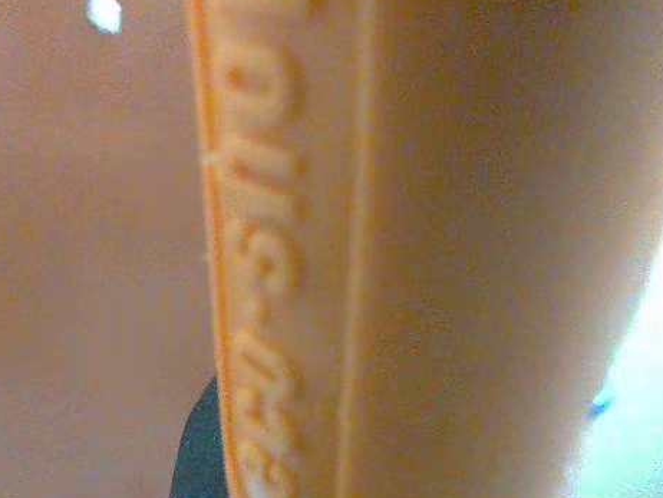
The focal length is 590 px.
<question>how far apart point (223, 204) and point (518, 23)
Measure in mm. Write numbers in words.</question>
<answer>Thirty-two millimetres.</answer>
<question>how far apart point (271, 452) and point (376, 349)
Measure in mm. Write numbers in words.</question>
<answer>Nineteen millimetres.</answer>
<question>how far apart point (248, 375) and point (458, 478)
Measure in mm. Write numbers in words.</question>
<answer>Twenty-five millimetres.</answer>
